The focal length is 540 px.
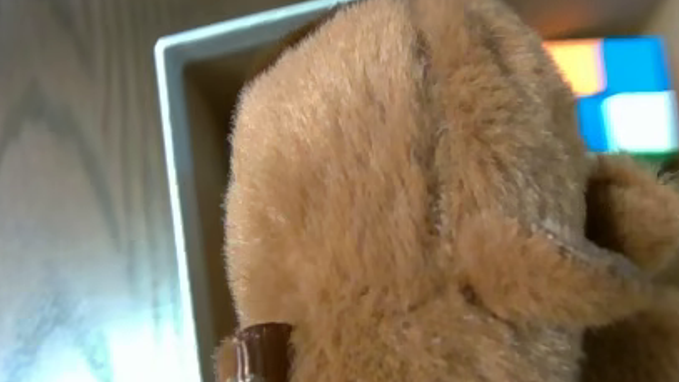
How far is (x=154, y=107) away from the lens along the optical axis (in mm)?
298

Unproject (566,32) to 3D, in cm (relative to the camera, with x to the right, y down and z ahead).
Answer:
(8.6, -6.0, 19.9)

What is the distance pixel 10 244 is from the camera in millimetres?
288

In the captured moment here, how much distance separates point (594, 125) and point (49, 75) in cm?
28.1

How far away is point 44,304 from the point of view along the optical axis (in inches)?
10.81

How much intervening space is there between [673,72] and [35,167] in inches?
11.95

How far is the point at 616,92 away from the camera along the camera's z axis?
19.9 cm

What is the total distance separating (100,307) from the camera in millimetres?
269

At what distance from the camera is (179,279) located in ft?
0.87

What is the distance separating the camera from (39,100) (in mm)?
312

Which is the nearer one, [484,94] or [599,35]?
[484,94]

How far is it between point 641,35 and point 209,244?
0.591ft

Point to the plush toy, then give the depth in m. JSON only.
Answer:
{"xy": [427, 252], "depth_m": 0.063}

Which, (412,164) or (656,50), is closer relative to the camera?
(412,164)

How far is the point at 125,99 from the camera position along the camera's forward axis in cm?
30.2

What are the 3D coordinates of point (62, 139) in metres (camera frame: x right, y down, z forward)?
(-0.143, -0.026, 0.302)

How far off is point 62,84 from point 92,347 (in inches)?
5.62

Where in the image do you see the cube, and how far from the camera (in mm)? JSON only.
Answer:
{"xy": [621, 94], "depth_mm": 199}

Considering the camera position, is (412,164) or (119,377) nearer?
(412,164)
